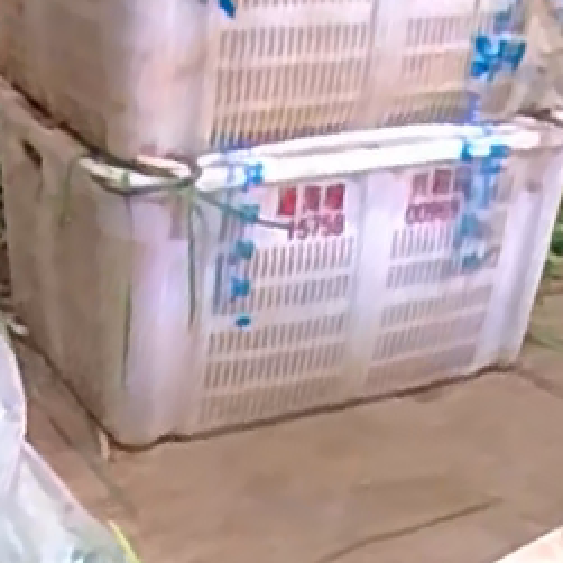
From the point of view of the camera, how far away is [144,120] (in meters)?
1.425

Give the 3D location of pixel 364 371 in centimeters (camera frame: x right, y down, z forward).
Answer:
(11.0, 11.9, 175.5)

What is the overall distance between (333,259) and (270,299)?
91mm

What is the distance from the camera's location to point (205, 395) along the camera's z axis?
1.626 meters

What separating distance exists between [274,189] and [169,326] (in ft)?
0.672

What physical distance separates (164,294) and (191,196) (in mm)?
149

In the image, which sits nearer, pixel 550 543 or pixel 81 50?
pixel 550 543

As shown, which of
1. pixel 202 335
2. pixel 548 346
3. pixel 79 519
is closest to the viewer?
pixel 79 519

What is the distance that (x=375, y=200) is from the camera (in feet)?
5.304

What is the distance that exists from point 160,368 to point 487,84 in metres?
0.524

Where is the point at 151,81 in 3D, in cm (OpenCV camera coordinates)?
(-13.7, -21.0, 140.5)

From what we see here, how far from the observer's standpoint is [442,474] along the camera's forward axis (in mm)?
1759

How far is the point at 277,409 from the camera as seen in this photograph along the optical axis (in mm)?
1698

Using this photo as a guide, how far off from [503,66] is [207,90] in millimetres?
386

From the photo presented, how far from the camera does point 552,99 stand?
172.0 cm

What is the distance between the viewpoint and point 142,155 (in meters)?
1.442

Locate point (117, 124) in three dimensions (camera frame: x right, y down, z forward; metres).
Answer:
(-0.177, -0.170, 1.437)

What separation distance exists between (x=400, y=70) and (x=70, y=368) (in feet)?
1.889

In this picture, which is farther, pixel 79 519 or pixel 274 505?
pixel 274 505

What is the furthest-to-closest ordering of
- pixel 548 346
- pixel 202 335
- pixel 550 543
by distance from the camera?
pixel 548 346 > pixel 202 335 > pixel 550 543

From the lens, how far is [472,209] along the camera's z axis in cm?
168.9

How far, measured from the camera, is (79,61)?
1.456 metres

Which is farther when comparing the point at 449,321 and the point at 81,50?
the point at 449,321
